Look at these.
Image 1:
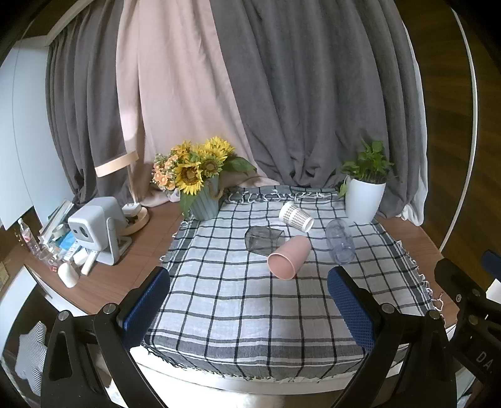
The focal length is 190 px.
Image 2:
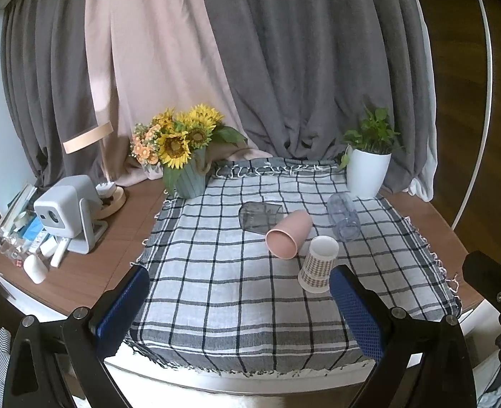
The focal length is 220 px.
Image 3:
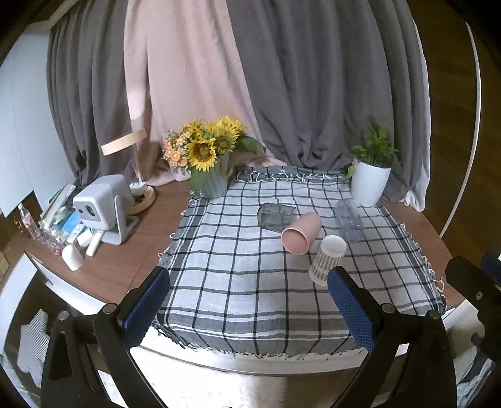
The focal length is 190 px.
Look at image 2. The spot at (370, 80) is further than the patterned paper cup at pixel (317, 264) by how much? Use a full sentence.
The additional distance from the camera to the spot at (370, 80), beyond the patterned paper cup at pixel (317, 264), is 178 millimetres.
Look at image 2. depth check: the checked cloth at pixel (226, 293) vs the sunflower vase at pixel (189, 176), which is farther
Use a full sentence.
Of the checked cloth at pixel (226, 293) and the sunflower vase at pixel (189, 176), the more distant from the viewpoint is the sunflower vase.
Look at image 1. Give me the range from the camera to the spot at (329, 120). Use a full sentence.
The estimated depth of the spot at (329, 120) from the camera is 413 millimetres.
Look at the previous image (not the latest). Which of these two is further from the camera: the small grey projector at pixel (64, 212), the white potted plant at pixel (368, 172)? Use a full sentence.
Checking the small grey projector at pixel (64, 212) against the white potted plant at pixel (368, 172), the farther from the camera turns out to be the white potted plant.
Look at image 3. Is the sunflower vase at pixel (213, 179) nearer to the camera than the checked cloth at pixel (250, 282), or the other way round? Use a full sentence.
Between the checked cloth at pixel (250, 282) and the sunflower vase at pixel (213, 179), the one more in the foreground is the checked cloth.
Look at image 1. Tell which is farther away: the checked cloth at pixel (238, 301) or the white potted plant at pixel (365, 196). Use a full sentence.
Seen from the camera, of the checked cloth at pixel (238, 301) and the white potted plant at pixel (365, 196) the further one is the white potted plant.
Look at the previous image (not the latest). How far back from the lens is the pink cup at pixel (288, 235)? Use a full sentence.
Looking through the camera, the pink cup at pixel (288, 235) is about 457 millimetres away.
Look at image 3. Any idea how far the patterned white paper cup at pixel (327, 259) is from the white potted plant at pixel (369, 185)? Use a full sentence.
The distance of the patterned white paper cup at pixel (327, 259) from the white potted plant at pixel (369, 185) is about 371 millimetres.
